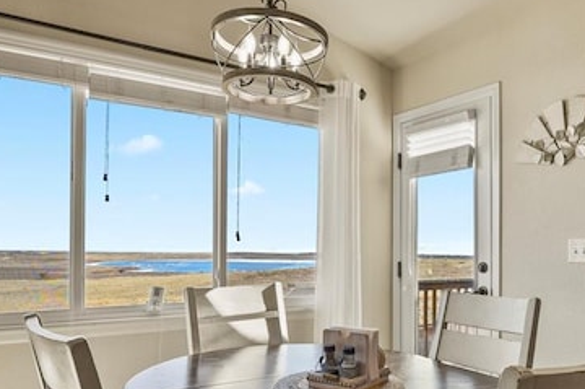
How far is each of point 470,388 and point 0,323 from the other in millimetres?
2340

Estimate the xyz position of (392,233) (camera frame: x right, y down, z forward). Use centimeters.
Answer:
(73, 28, 380)

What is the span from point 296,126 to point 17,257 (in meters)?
1.79

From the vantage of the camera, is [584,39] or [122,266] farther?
[122,266]

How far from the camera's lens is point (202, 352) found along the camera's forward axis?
7.04 feet

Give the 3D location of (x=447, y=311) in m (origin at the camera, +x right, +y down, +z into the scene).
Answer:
(0.63, 0.47, 2.05)

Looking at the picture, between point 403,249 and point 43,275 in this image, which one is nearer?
point 43,275

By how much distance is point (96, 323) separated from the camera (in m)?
2.94

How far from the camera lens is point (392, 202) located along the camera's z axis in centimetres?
383

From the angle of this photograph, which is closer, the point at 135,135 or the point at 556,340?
the point at 556,340

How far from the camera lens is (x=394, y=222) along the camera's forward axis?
379cm

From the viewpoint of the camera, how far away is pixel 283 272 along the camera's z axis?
353 centimetres

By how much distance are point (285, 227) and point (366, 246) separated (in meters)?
0.60

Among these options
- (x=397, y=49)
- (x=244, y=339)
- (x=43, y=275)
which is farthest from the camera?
(x=397, y=49)

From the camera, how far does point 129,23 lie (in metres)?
3.14

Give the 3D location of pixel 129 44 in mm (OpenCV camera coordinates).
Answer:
(-847, -783, 3095)

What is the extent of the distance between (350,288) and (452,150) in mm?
1098

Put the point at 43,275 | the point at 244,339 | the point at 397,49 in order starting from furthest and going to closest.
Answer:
the point at 397,49 → the point at 43,275 → the point at 244,339

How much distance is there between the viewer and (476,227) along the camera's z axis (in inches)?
122

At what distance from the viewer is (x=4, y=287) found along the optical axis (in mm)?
2817

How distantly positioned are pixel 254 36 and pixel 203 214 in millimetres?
1700

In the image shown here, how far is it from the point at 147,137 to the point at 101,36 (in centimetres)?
55

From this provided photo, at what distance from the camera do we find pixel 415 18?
10.9 ft
